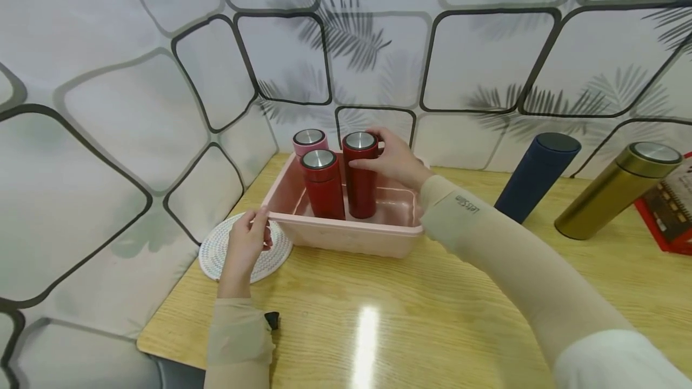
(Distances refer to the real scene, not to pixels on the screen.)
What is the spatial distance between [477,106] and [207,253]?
65.7 cm

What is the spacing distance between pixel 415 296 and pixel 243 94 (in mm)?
590

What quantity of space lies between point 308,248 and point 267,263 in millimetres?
86

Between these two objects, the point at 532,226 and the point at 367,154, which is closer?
the point at 367,154

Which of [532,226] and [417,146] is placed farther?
[417,146]

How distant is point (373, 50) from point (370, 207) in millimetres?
347

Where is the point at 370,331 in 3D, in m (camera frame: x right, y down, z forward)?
(0.041, 0.250, 0.426)

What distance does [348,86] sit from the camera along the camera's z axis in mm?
566

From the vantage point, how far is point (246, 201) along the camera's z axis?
0.651 metres

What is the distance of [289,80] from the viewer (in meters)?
0.588

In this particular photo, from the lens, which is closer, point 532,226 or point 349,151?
point 349,151

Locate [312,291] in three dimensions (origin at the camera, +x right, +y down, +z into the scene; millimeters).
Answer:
(-60, 200, 482)

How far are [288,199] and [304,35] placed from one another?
0.359 m

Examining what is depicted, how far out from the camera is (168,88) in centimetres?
40.2

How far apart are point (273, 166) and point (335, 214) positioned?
32.2cm

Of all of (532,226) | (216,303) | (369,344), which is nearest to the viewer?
(216,303)

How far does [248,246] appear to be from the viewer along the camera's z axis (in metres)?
0.389

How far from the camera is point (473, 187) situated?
651 mm

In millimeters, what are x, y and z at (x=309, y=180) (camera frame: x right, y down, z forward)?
(-59, -26, 436)

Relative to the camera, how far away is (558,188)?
624 mm

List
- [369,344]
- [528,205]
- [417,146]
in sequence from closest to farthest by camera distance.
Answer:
[369,344], [528,205], [417,146]

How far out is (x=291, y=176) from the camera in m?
0.542

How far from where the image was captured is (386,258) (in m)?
0.510
